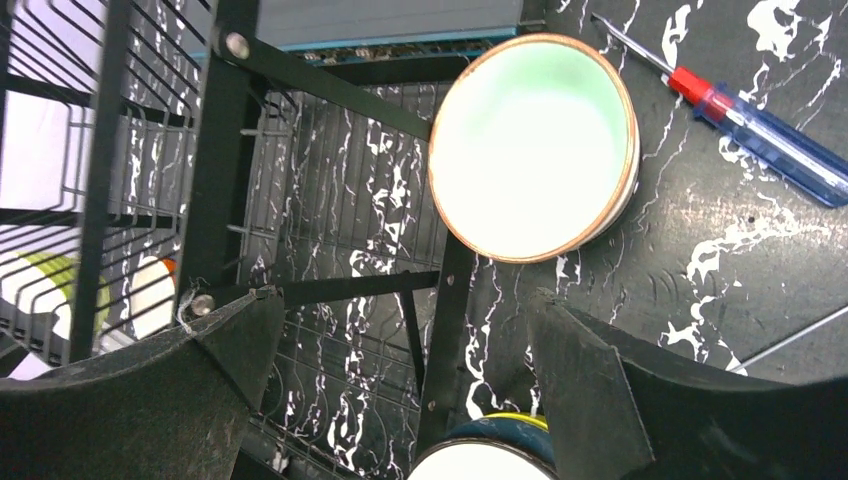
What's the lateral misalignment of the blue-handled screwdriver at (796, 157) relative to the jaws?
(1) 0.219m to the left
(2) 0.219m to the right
(2) 0.219m to the right
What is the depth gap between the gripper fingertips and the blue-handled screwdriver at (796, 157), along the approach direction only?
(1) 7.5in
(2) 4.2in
(2) 4.2in
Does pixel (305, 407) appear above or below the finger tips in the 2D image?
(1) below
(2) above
(1) below
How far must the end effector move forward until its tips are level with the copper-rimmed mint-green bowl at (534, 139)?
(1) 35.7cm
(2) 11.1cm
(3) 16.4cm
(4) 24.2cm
(2) 11.1cm
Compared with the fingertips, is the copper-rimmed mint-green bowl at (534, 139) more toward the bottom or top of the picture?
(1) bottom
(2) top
(2) top
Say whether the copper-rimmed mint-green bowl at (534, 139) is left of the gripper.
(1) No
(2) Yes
(1) No
